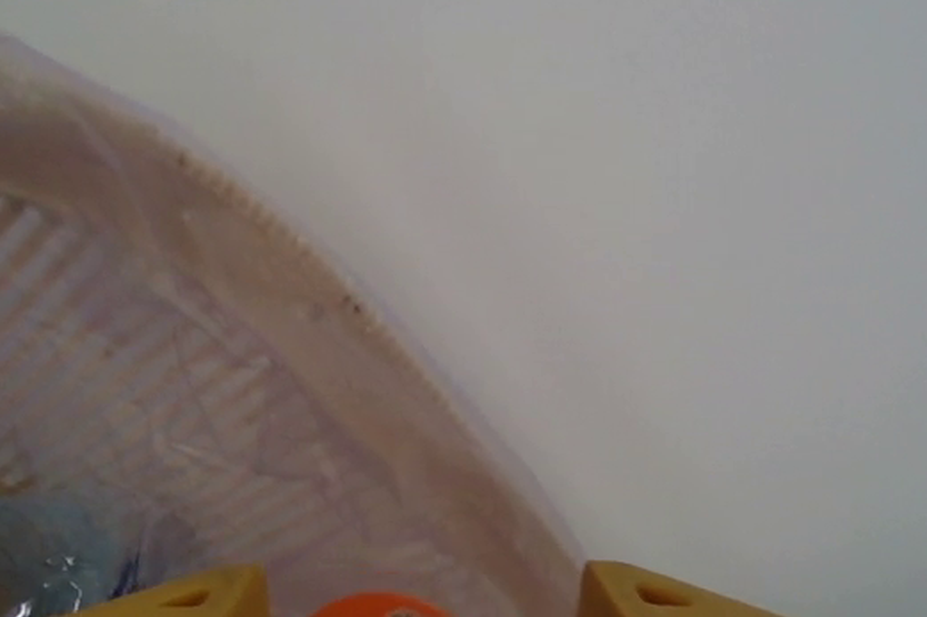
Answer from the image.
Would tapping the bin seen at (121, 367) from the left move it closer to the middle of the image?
yes
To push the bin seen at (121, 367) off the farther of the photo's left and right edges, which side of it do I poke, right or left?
left
